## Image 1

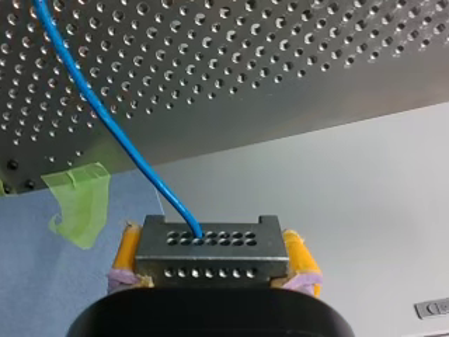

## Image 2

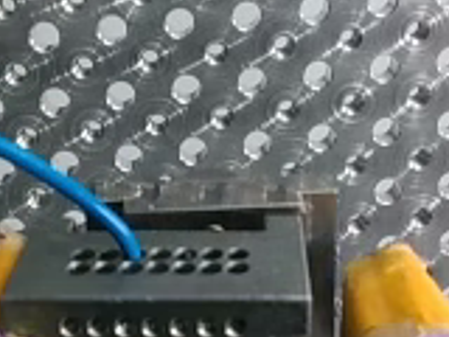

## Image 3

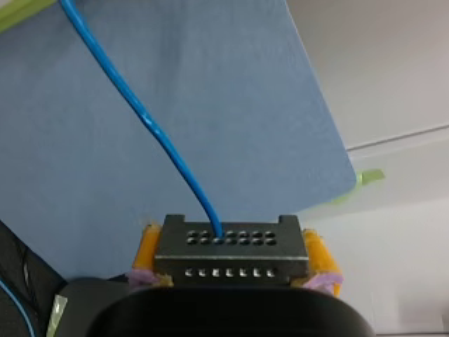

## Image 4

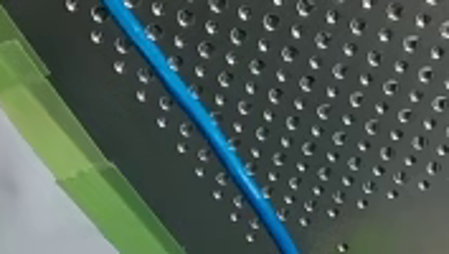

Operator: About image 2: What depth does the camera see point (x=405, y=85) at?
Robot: 25.8cm
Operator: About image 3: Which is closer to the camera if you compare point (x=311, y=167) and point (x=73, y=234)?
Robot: Point (x=311, y=167)
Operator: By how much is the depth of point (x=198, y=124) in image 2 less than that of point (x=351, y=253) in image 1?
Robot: 41.1cm
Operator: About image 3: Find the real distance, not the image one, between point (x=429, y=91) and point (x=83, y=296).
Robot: 76.6cm
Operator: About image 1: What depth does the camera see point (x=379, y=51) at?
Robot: 35.9cm
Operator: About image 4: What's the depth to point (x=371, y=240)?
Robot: 47.4cm
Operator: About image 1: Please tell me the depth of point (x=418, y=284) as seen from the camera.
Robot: 73.4cm
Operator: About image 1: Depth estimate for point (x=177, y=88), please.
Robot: 37.6cm
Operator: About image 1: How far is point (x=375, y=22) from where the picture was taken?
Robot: 34.2cm
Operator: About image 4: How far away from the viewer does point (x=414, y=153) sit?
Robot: 42.6cm
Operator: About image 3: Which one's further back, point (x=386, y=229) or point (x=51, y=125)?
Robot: Point (x=386, y=229)
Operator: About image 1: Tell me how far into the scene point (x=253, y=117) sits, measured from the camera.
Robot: 40.1cm
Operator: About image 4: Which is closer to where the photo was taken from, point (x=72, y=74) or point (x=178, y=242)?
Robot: Point (x=72, y=74)
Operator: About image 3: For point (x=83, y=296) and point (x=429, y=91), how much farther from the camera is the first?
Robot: 19.2cm
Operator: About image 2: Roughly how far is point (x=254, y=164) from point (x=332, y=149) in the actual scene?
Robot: 2.5cm
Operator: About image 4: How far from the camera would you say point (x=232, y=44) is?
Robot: 40.8cm
